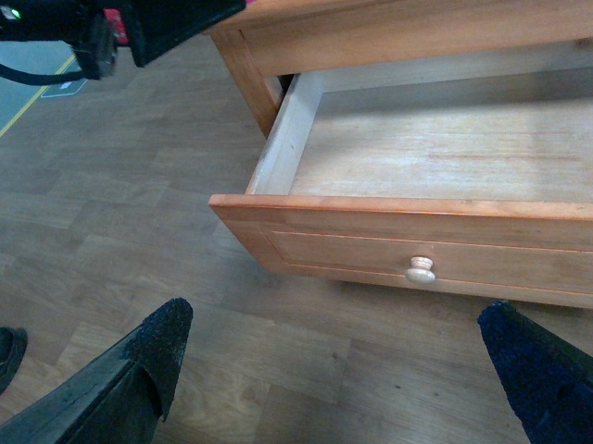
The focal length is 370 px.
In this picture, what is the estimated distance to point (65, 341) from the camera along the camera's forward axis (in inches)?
33.06

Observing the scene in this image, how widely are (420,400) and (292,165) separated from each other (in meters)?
0.395

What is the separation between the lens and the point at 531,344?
0.080 m

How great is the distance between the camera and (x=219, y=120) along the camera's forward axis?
3.624 ft

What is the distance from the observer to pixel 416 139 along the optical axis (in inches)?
16.94

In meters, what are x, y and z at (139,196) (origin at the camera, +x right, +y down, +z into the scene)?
(-0.446, -0.086, 1.038)

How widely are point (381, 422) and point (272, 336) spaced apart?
23.3cm

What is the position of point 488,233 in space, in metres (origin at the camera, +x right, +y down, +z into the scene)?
(0.134, 0.005, 0.256)

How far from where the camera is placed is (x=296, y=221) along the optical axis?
12.41 inches

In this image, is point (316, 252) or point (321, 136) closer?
point (316, 252)

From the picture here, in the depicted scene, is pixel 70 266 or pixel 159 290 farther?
pixel 70 266

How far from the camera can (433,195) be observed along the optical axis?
383mm

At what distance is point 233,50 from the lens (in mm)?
392

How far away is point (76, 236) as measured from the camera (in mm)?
1036

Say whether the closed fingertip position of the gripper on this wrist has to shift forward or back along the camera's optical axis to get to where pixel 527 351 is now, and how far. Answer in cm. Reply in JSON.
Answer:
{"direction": "back", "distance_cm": 1.9}

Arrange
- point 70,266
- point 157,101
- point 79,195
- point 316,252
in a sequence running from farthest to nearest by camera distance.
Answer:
point 157,101
point 79,195
point 70,266
point 316,252

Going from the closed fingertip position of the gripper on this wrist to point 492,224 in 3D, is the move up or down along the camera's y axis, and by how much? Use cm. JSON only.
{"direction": "up", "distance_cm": 2.4}

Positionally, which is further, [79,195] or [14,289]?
[79,195]

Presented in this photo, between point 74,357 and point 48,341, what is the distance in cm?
10.5

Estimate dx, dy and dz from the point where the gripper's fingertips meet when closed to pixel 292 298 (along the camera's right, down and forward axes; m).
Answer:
(-0.017, 0.115, 0.607)

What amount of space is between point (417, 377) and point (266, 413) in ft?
0.825

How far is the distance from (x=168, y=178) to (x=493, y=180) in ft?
2.886

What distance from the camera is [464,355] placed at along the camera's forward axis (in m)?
0.558

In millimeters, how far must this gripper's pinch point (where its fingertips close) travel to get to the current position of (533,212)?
194

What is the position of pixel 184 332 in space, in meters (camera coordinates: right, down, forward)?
(-0.030, 0.028, 0.097)

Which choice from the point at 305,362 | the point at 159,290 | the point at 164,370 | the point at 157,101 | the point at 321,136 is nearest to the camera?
the point at 164,370

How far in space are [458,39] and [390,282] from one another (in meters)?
0.232
